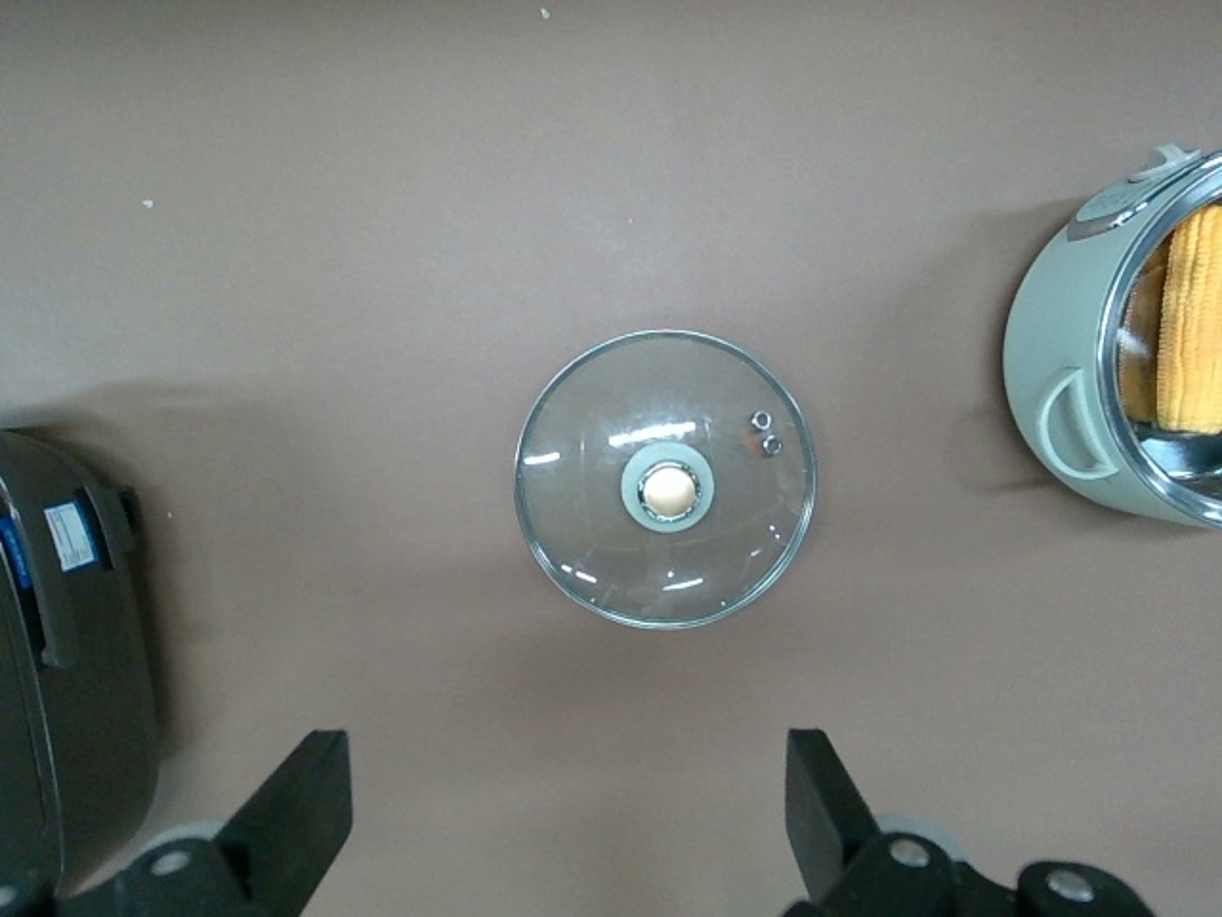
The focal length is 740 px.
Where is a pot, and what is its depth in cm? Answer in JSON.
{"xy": [1096, 362], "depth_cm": 44.8}
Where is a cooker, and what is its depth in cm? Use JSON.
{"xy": [67, 686], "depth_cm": 48.9}
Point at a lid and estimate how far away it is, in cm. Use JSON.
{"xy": [665, 478], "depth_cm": 55.8}
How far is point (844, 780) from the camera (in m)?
0.128
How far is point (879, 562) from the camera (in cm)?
59.7
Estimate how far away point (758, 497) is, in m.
0.591
